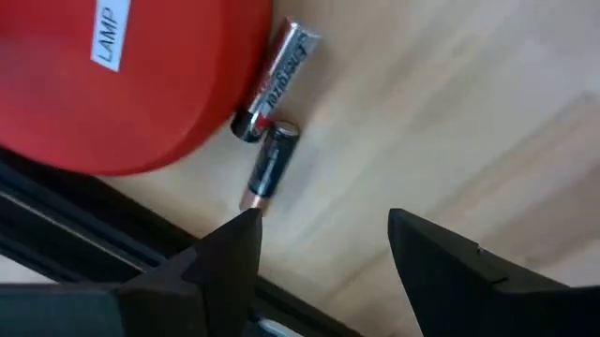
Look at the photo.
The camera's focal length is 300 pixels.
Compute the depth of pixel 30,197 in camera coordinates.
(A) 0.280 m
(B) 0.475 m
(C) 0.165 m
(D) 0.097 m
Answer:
C
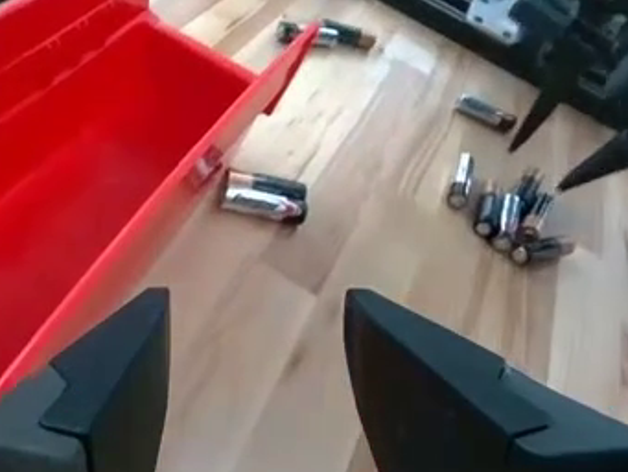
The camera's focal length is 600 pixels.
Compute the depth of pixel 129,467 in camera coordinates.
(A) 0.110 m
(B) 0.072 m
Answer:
B
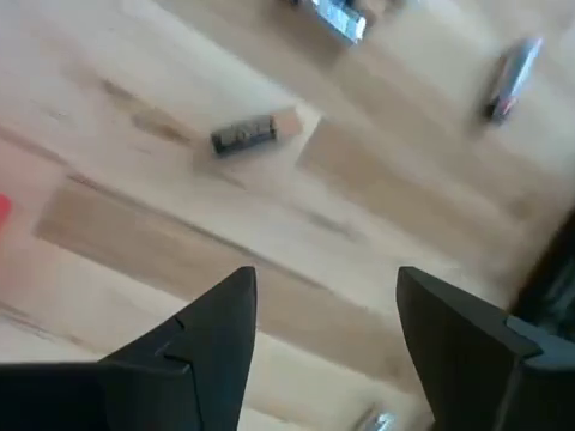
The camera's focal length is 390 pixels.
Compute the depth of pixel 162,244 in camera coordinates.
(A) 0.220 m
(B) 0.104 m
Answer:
A
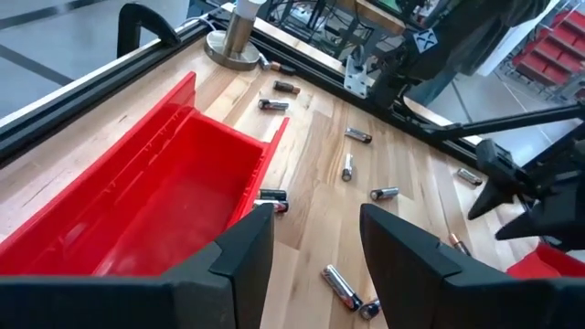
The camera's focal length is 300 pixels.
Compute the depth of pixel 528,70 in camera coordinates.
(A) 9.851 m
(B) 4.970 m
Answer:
B
